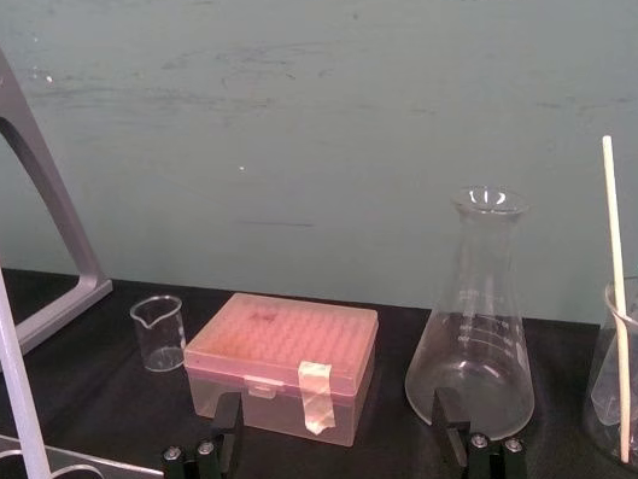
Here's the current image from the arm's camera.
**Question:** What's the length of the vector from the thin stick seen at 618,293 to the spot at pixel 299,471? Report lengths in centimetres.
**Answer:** About 21.7 cm, straight-line.

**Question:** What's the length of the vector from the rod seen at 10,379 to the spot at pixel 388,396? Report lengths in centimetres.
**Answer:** About 24.3 cm, straight-line.

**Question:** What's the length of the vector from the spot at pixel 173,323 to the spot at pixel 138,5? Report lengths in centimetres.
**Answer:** About 51.7 cm, straight-line.

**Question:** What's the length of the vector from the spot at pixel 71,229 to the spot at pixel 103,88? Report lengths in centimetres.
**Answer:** About 37.3 cm, straight-line.

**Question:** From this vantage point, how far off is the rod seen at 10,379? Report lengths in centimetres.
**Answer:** 17.1 cm, roughly.

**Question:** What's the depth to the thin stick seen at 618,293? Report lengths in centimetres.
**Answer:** Roughly 28.2 cm from the viewpoint.

